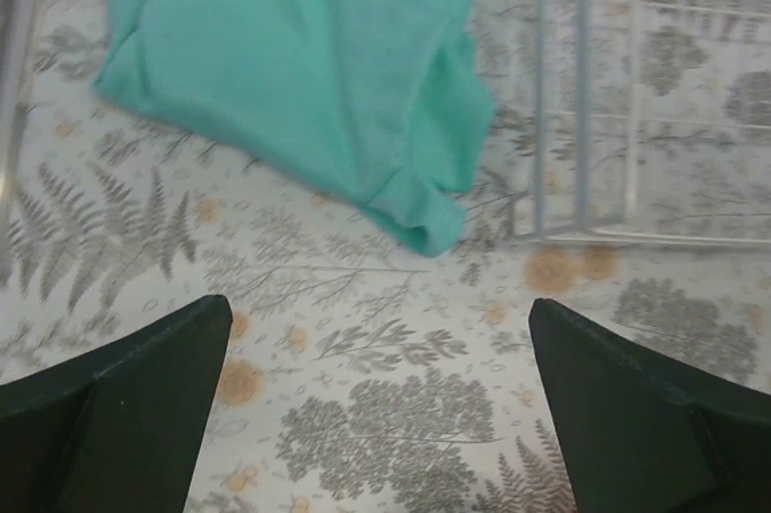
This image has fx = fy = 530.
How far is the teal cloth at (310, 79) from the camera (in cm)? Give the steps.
Physical size ≈ 24.7 cm
Endpoints: (105, 62), (490, 95)
Size in the image = √((490 − 105)² + (95 − 62)²) = 386 px
Distance from the camera = focal length × physical size ÷ size in the image = 530 × 24.7 ÷ 386 = 33.9 cm
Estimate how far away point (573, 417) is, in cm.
11.7
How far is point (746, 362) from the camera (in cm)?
41.6
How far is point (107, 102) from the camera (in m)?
0.357
